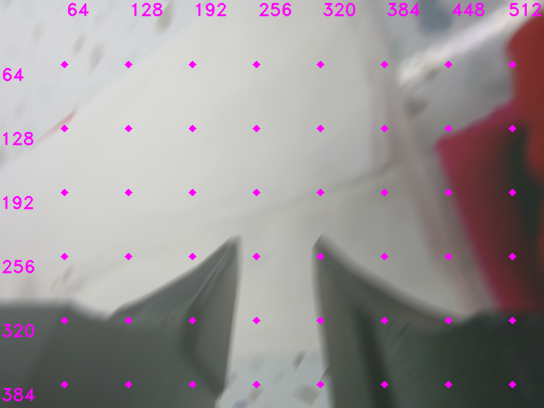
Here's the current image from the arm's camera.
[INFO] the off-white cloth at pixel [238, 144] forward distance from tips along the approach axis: 3.6 in
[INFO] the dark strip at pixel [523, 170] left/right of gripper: Right
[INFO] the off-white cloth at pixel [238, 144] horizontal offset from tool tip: Left 1.0 in
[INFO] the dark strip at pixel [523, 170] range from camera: 4.7 in
